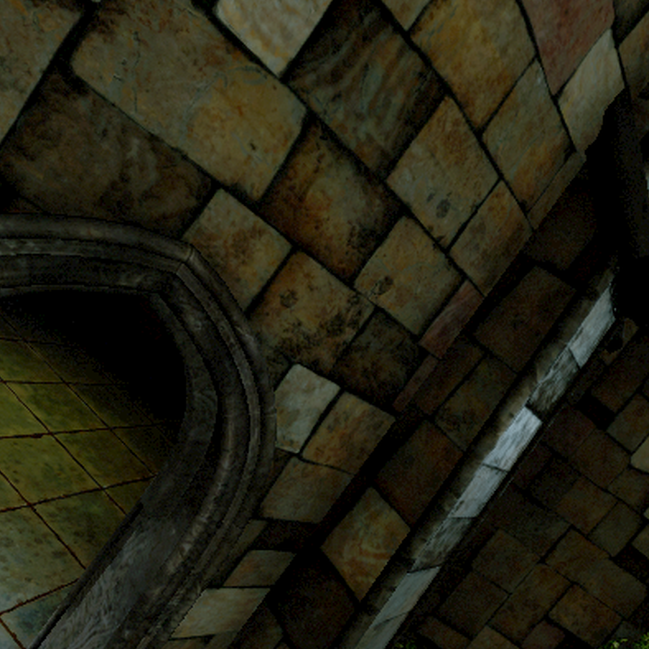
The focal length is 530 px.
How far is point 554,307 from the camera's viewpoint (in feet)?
9.24

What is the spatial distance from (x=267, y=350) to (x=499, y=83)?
1.54 metres

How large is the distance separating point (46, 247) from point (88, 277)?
0.15 m

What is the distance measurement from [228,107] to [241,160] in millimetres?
171

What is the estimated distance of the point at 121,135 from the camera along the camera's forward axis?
1920 millimetres

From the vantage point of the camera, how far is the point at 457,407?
9.59 feet

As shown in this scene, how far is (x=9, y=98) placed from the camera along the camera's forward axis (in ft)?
5.92

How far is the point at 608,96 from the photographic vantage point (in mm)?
2874

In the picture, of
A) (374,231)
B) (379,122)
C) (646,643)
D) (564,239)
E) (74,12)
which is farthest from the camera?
(646,643)

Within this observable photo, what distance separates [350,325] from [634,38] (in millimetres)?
1996

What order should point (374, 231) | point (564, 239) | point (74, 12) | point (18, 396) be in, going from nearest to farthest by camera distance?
point (74, 12), point (374, 231), point (564, 239), point (18, 396)

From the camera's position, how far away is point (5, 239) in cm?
185

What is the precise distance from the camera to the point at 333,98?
6.99ft

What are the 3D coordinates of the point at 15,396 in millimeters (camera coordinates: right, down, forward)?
(-4388, 1082, 7717)

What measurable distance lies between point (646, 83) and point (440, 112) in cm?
145

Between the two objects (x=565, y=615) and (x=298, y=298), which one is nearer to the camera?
(x=298, y=298)

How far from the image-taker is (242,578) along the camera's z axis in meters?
2.99

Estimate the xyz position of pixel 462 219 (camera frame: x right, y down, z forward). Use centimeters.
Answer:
(69, -50, 268)

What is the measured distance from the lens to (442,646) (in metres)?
4.69

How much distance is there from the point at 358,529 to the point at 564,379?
1.55 metres

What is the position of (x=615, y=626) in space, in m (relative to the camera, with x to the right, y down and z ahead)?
(2.98, 3.09, 4.83)

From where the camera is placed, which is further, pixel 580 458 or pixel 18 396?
pixel 18 396

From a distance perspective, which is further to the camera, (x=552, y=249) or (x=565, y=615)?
(x=565, y=615)
